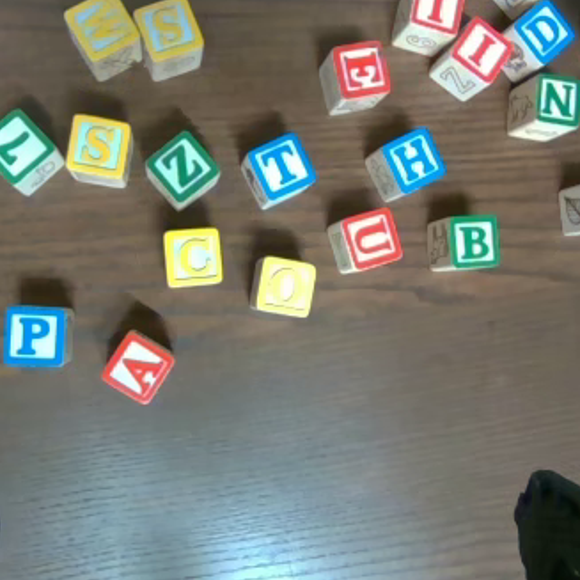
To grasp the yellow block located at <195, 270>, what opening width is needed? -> 3.1 cm
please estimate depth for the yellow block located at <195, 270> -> 31.2 cm
